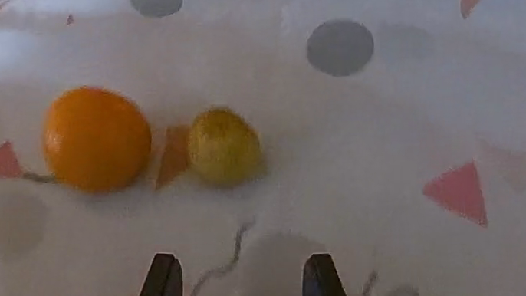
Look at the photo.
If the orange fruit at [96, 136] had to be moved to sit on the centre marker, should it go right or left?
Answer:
right
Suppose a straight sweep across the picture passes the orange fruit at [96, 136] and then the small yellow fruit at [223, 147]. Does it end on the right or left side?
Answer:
right
